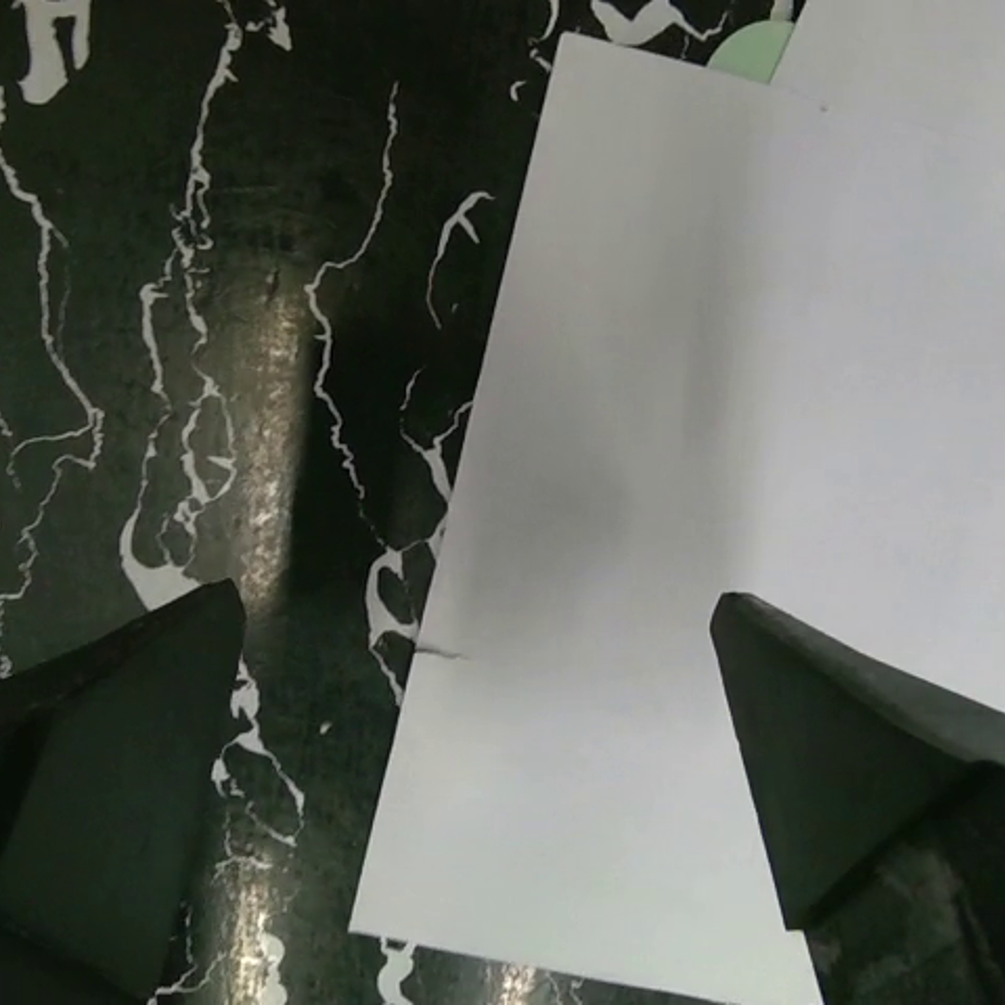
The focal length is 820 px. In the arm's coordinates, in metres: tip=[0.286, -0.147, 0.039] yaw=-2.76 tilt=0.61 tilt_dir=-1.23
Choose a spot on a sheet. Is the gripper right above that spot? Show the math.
Sheet: pixel (821, 361)
Where the gripper would land: (480, 561)
Error right in the image ≈ 0.070 m
Error up in the image ≈ 0.045 m
Image right, in the arm's axes = (cos(yaw), sin(yaw)) = (cos(-2.76), sin(-2.76)) = (-0.928, -0.372)
Image up, in the arm's axes = (-sin(yaw), cos(yaw)) = (0.372, -0.928)
Move = error right × image right + error up × image up = 0.070 × (-0.928, -0.372) + 0.045 × (0.372, -0.928) = (-0.048, -0.068) m
Target = tip + move = (0.286, -0.147) + (-0.048, -0.068) = (0.238, -0.215) m
Distance to move = √((-0.048)² + (-0.068)²) = 0.083 m
Lined up (within 0.02 m)? 0.083 ≥ 0.02, so no
